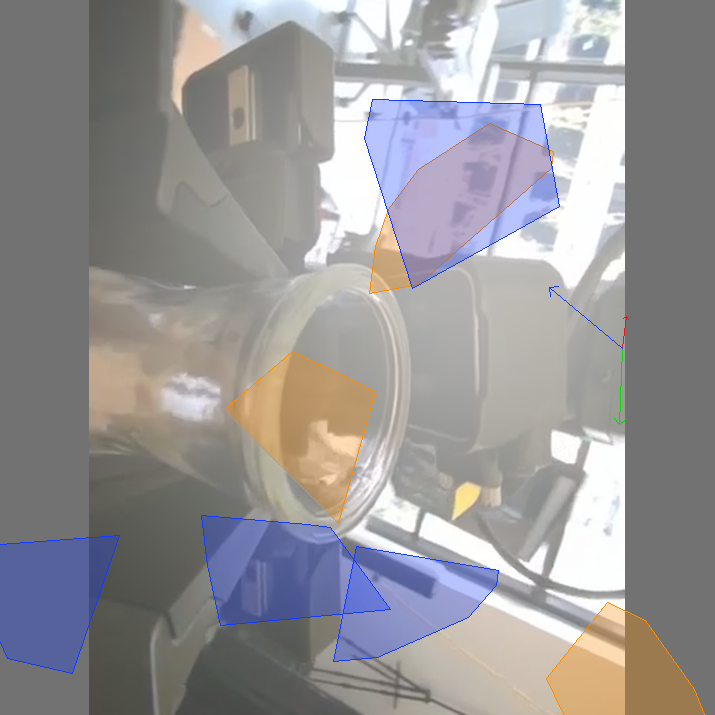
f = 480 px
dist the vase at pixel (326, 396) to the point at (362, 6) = 2.78 m.
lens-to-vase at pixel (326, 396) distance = 0.11 m.
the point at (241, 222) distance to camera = 0.08 m.
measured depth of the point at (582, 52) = 2.61 m.
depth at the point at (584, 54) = 2.61 m.
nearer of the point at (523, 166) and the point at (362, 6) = The point at (362, 6).
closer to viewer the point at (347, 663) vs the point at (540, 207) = The point at (540, 207).
